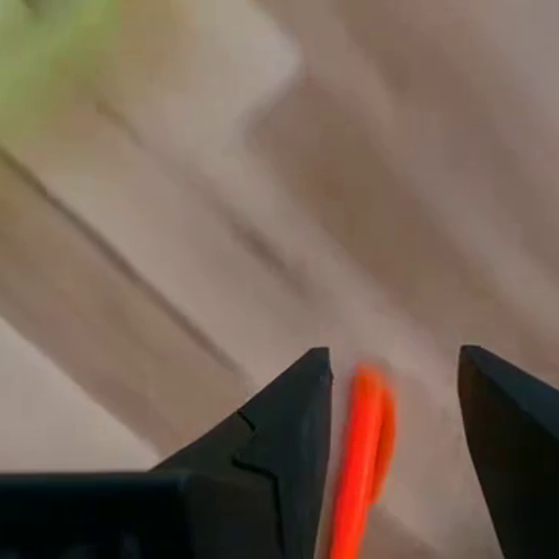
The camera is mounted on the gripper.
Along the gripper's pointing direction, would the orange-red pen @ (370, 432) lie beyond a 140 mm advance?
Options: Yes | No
No
